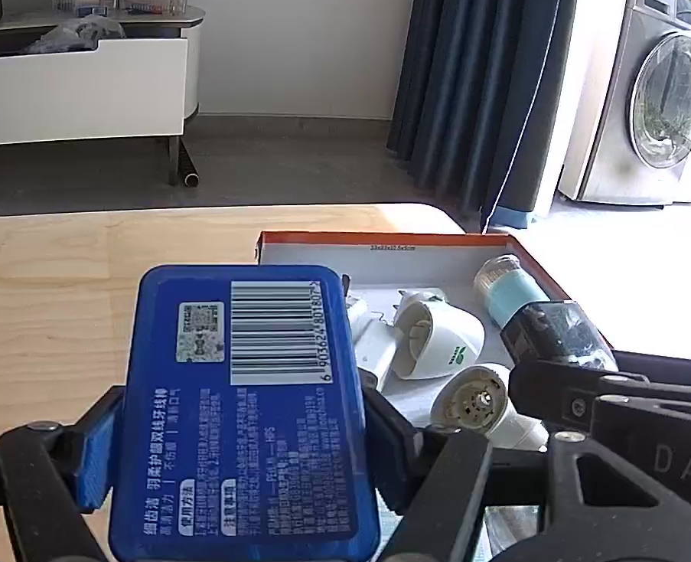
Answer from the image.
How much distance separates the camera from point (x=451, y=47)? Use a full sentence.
Measured from the camera, point (x=451, y=47) is 1.39 m away.
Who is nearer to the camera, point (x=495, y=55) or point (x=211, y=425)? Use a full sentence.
Comparing point (x=495, y=55) with point (x=211, y=425), the nearer to the camera is point (x=211, y=425).
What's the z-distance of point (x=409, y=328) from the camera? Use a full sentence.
The camera's distance to point (x=409, y=328) comes out to 0.37 m.
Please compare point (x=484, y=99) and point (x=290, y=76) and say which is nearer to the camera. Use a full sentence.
Between point (x=484, y=99) and point (x=290, y=76), the one more in the foreground is point (x=484, y=99).
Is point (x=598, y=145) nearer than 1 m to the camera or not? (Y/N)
N.
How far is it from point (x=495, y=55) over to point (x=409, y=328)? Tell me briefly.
Straight-line distance, point (x=495, y=55) to point (x=409, y=328): 1.13 m.
